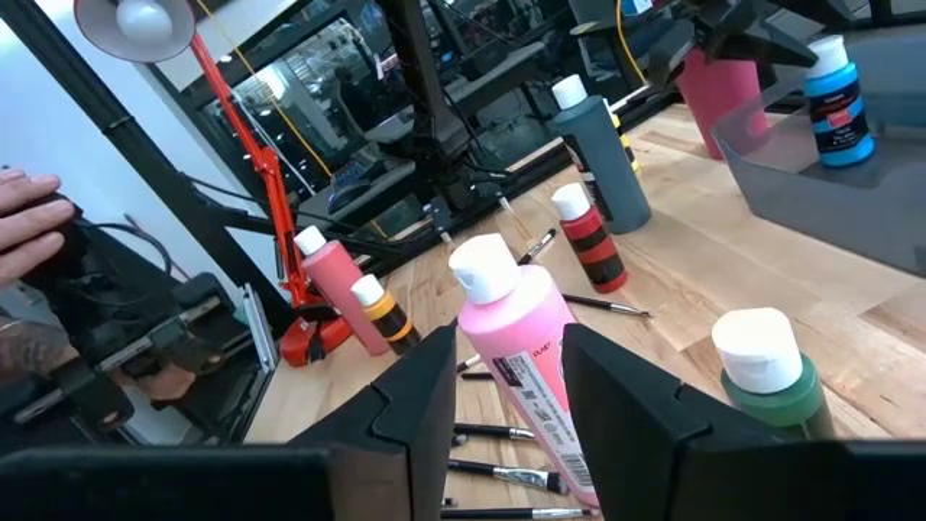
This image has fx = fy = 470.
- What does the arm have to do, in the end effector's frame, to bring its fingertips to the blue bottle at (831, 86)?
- right: 10.8 inches, up: 2.2 inches, forward: 11.8 inches
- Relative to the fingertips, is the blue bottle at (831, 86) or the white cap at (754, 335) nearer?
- the white cap
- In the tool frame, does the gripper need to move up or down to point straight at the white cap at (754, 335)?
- down
